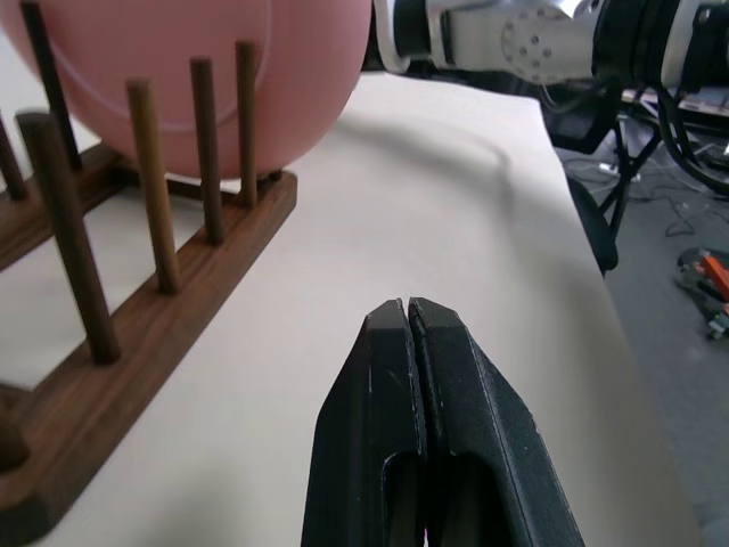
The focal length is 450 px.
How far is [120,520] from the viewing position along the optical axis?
0.13m

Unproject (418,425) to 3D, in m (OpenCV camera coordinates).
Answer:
(0.007, 0.021, 0.062)

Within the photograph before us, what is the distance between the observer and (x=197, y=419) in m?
0.16

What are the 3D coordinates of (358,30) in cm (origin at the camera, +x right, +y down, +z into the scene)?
(-0.3, -10.8, 19.9)

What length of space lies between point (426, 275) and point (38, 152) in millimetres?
180

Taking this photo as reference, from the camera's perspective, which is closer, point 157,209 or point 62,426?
point 62,426

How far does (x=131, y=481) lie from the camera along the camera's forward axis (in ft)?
0.45

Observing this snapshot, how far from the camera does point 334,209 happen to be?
288mm

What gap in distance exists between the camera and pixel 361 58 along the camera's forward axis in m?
0.21

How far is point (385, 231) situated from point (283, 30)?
0.406 feet

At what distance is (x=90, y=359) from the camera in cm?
14.8

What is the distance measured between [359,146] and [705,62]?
23.4cm

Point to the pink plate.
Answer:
[172,68]

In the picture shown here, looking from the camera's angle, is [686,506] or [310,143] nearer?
[686,506]

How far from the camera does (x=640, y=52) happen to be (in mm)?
273

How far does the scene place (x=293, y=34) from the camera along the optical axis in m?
0.19

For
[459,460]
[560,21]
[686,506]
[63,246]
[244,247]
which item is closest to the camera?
[459,460]

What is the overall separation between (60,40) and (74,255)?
15.5 centimetres
